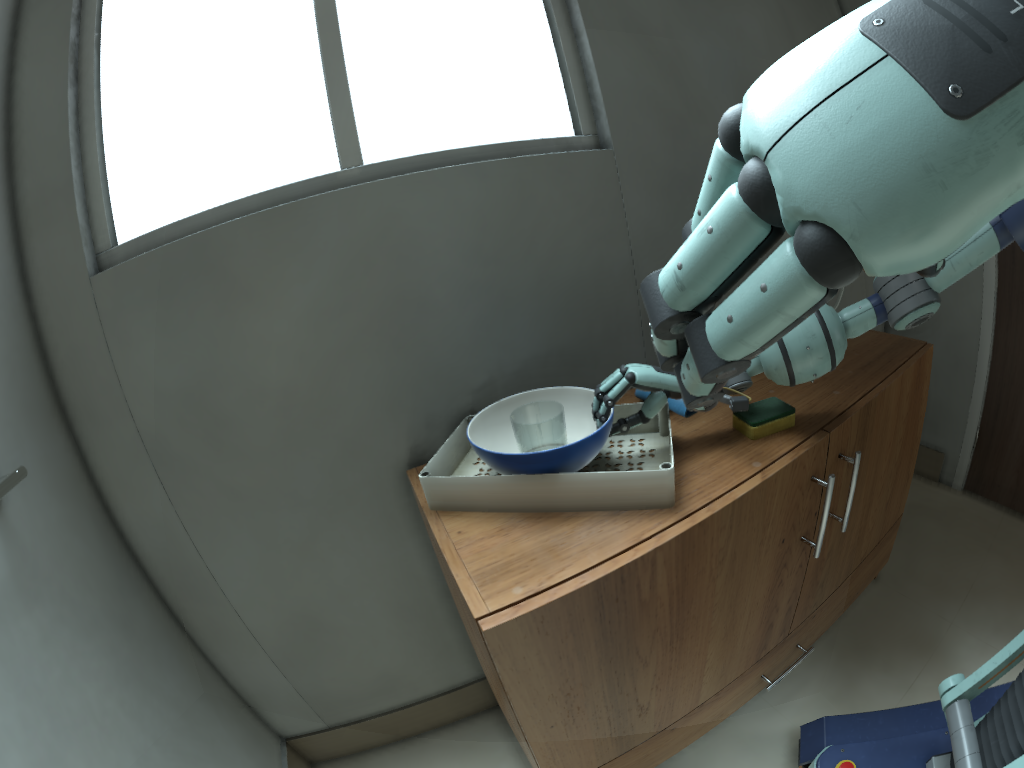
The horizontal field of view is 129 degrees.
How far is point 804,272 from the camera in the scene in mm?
78

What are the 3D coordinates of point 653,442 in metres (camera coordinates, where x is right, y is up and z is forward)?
(0.230, -0.095, 0.713)

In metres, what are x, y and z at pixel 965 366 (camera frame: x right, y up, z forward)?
(1.726, 0.067, 1.121)

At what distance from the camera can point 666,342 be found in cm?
13.8

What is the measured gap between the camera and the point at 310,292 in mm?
678

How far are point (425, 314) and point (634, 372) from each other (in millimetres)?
361

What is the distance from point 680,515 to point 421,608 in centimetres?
63.7

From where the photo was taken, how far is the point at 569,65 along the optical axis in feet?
2.554

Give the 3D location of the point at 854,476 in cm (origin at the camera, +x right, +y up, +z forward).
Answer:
(58.1, -15.7, 61.1)

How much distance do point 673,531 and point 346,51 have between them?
0.945 m

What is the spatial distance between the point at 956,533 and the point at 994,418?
0.465 m

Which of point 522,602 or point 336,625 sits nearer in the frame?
point 522,602

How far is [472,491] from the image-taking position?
0.623 meters

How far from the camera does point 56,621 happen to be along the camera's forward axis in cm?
34.4

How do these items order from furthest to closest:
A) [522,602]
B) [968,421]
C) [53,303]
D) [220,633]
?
[968,421], [220,633], [53,303], [522,602]

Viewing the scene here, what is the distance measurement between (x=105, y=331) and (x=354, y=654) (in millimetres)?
832

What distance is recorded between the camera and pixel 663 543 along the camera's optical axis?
0.494 metres

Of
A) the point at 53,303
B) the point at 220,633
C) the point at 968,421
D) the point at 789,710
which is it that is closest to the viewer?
the point at 53,303

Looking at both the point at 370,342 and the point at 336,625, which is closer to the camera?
the point at 370,342

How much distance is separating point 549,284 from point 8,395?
965mm

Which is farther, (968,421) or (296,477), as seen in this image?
(968,421)

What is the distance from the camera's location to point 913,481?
138.2 cm

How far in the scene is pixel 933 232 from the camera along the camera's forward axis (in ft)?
0.178
